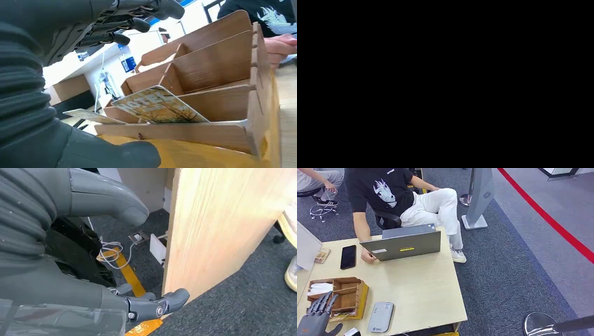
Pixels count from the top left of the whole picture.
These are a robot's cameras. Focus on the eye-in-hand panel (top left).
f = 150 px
depth to the spot at column 279, row 45	25.3 centimetres
3D distance between the spot at column 280, row 46 and the spot at column 279, row 45	0.3 centimetres
the spot at column 280, row 46 depth estimate	25.3 centimetres
